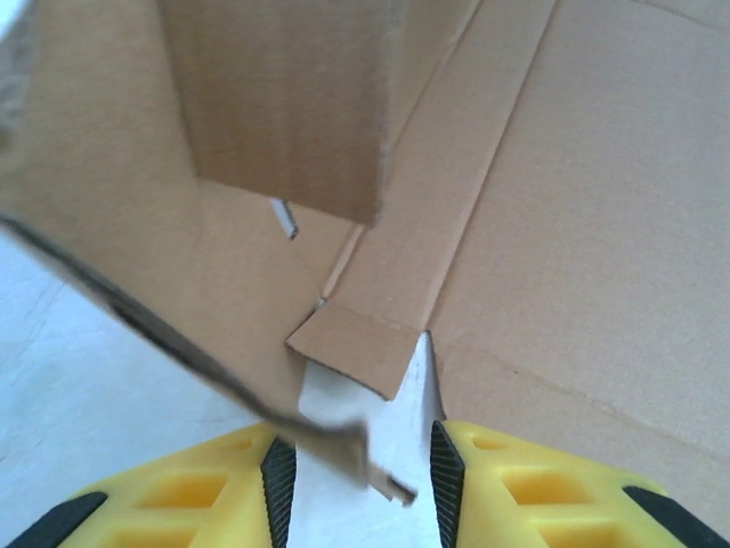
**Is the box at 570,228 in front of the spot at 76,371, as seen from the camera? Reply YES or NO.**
NO

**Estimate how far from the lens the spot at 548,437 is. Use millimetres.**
Depth: 184 millimetres.

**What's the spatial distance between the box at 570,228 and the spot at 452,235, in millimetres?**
Straight line: 61 millimetres.

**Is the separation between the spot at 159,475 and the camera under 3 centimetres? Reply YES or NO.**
NO

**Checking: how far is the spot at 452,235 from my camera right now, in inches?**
8.7 inches.

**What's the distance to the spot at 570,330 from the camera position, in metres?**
I'd say 0.203 metres.

